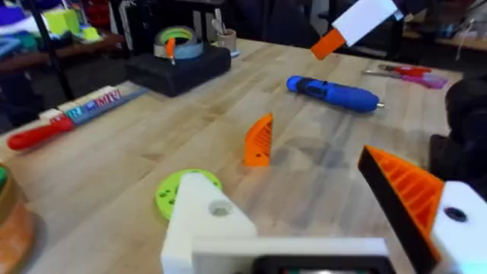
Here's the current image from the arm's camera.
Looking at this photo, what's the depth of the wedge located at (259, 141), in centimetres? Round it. ~42 cm.
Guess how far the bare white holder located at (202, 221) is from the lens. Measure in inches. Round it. ~4 in.
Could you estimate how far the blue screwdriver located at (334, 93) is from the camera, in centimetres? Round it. ~59 cm.
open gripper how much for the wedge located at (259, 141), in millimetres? ~40 mm.
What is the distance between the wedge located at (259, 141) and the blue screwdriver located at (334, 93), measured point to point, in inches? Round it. ~10 in.
